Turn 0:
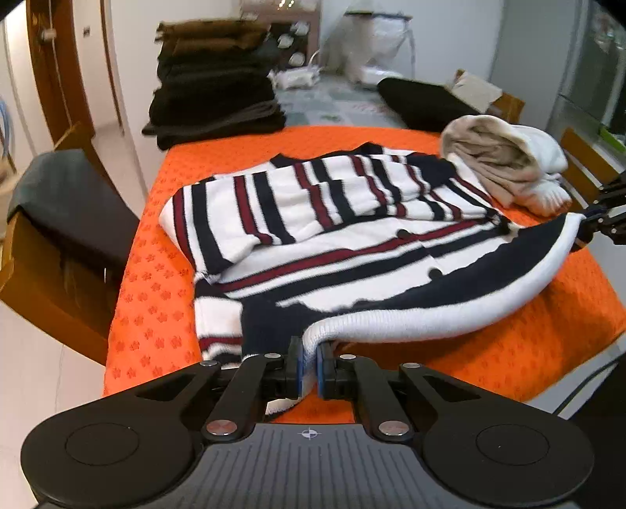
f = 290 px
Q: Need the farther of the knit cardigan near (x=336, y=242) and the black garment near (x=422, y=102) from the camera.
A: the black garment
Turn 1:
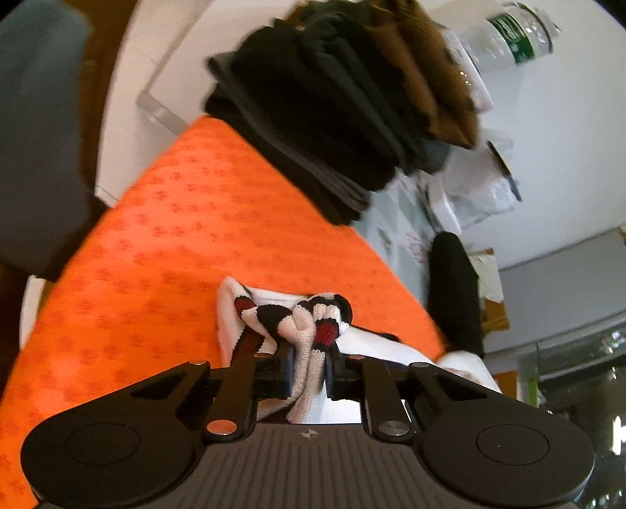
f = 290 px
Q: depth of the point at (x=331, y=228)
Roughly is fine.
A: ~41 cm
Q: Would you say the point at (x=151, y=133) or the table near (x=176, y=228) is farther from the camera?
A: the point at (x=151, y=133)
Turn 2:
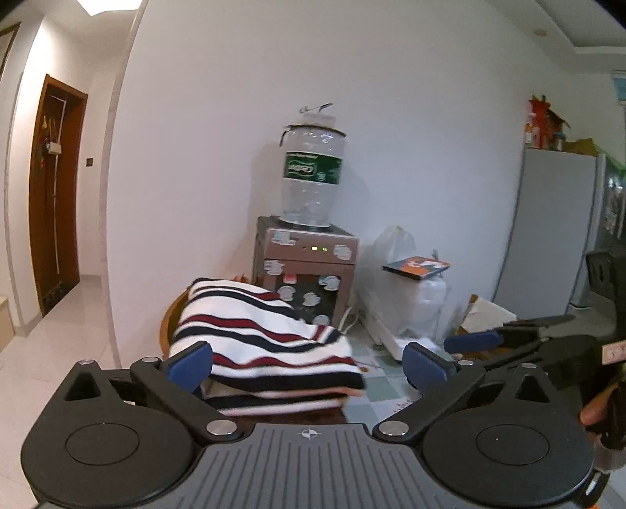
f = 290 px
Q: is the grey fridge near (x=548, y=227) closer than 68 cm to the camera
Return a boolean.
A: false
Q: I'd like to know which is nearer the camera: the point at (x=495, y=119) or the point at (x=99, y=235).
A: the point at (x=99, y=235)
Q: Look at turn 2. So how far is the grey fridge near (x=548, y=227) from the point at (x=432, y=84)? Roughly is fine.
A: ~88 cm
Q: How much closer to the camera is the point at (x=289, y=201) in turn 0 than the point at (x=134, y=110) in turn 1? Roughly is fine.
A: 64 cm
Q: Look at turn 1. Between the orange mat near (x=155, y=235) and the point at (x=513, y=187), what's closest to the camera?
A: the orange mat near (x=155, y=235)
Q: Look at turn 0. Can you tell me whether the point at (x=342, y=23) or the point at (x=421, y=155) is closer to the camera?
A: the point at (x=421, y=155)
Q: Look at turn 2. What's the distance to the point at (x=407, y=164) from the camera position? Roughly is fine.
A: ~103 cm
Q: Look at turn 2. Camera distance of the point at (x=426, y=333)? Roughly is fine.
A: ~85 cm
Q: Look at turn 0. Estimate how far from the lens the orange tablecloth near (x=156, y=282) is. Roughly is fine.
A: ~29 cm
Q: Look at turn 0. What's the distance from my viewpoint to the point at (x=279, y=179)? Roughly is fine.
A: ~37 cm
